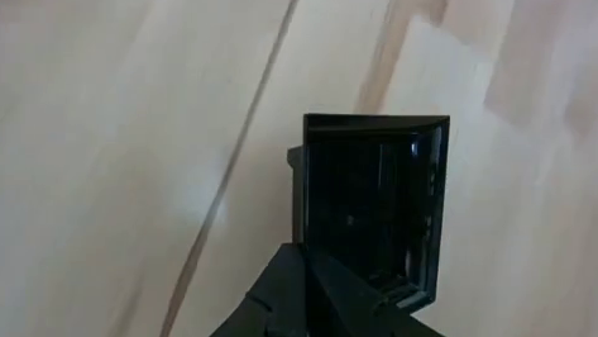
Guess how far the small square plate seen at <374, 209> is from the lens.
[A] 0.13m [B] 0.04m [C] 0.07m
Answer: A
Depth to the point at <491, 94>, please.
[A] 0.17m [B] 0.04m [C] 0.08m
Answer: A
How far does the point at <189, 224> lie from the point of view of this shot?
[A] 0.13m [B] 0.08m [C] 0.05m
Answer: A
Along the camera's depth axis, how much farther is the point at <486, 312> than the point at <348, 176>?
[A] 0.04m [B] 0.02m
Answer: A
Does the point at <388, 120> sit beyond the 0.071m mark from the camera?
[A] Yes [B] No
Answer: A
